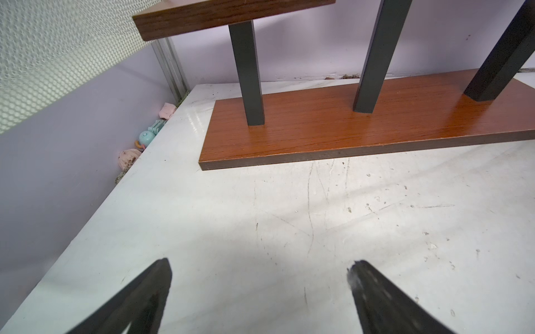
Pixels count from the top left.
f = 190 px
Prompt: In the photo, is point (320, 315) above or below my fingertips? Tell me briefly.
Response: In the photo, point (320, 315) is below the fingertips.

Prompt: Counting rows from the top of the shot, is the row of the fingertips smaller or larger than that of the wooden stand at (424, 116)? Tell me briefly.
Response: The row number is larger for the fingertips.

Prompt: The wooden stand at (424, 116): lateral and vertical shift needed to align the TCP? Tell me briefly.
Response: The move is 217mm to the right and 29mm up.

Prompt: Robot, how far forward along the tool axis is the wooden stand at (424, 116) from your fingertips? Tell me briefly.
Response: About 190mm along the axis.

